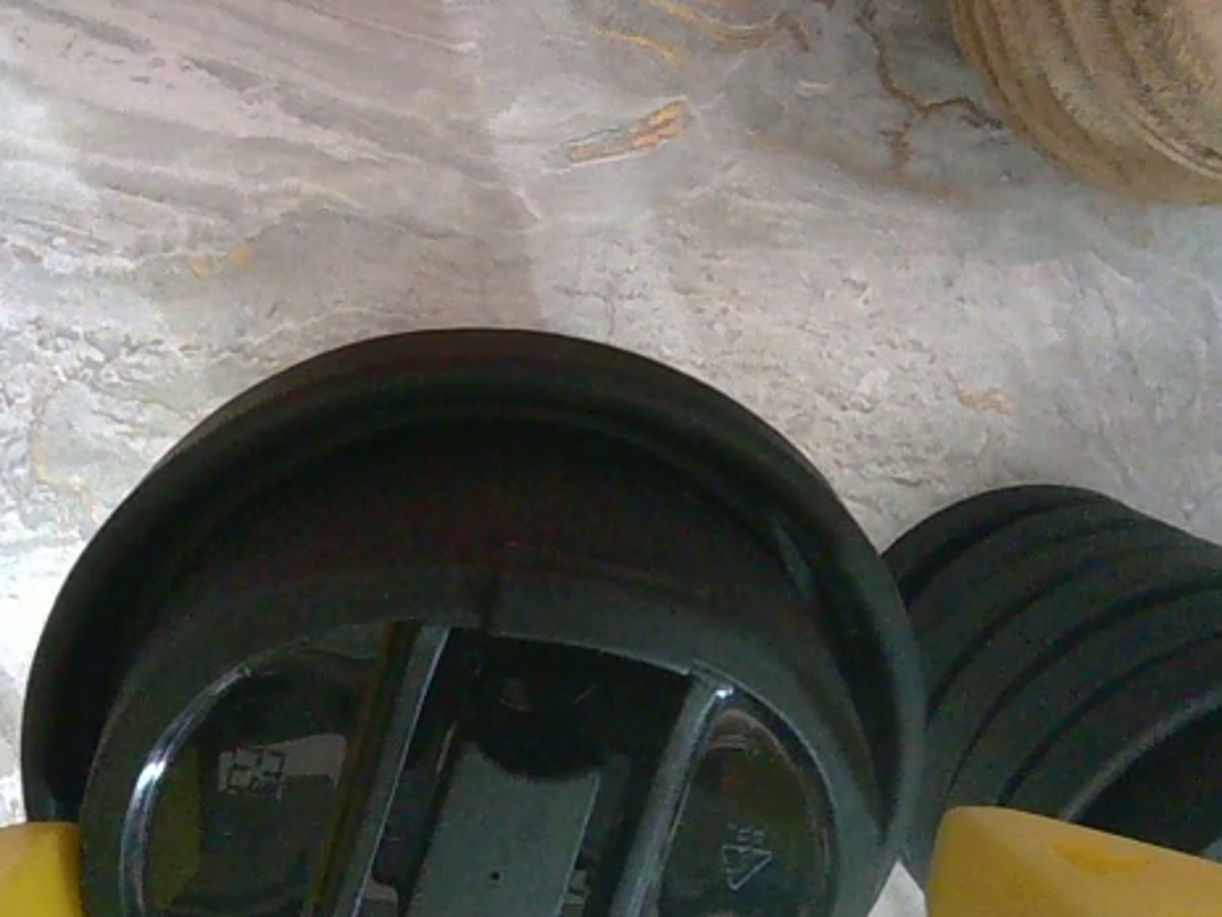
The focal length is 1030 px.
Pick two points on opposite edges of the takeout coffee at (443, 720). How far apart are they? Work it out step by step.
Actual size ≈ 8.5 cm
Endpoints: (27, 720), (917, 720)
Size in pixels = 917 − 27 = 890 px
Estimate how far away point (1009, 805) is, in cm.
16.3
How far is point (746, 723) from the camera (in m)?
0.083
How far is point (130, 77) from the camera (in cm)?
18.5
